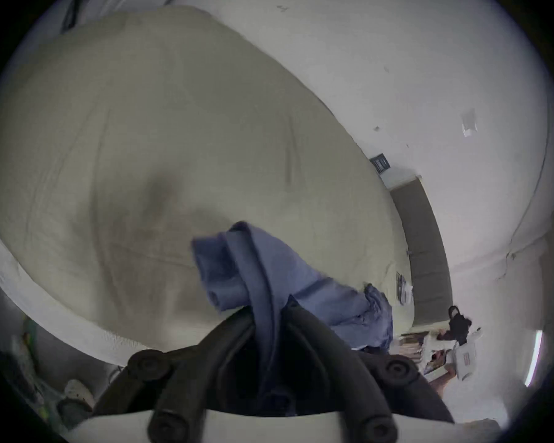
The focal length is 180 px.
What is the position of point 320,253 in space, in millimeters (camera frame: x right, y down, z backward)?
(86, 63, -336)

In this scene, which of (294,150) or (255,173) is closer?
(255,173)

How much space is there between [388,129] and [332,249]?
1110 mm

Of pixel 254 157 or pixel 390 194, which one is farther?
pixel 390 194

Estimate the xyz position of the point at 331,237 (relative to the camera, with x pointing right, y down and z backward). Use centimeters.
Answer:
(12.2, 3.6, -38.2)

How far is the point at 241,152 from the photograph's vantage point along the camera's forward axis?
273 millimetres

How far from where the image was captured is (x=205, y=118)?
0.240 meters

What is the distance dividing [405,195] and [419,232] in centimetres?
36.1

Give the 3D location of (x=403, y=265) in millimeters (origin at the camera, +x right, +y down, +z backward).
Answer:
(757, 261, -852)

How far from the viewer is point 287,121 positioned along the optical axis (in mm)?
422

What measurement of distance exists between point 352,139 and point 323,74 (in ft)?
1.549

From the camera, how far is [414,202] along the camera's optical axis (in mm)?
1081

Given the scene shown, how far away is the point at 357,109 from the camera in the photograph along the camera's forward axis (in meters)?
0.893

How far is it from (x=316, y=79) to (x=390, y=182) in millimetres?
1067

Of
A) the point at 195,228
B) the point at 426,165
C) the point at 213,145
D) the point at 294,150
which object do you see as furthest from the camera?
the point at 426,165

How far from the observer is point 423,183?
122.7 centimetres

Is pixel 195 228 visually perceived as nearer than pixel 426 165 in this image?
Yes

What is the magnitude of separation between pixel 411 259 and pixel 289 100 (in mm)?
1158

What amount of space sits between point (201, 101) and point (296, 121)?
0.303 metres

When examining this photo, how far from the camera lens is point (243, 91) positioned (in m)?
0.337

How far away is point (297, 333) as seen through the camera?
0.070 m

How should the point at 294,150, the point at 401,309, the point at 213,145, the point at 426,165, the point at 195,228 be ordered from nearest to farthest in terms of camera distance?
the point at 195,228, the point at 213,145, the point at 294,150, the point at 401,309, the point at 426,165

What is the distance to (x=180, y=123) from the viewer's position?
0.678 ft
